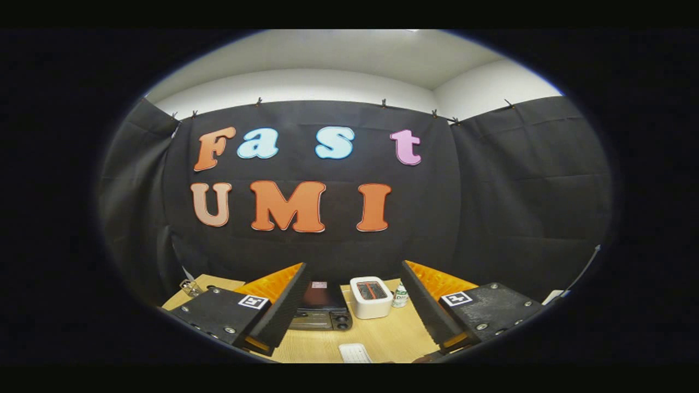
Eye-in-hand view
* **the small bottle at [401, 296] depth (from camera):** 60.2 cm
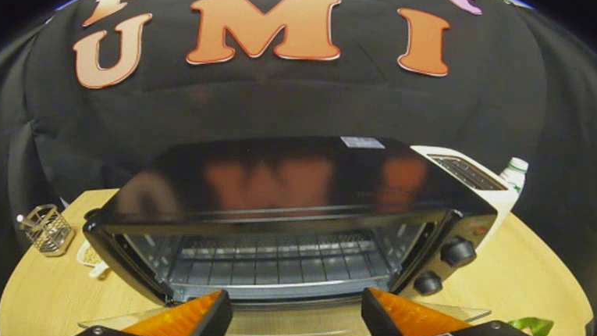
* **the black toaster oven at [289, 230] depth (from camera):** 18.1 cm
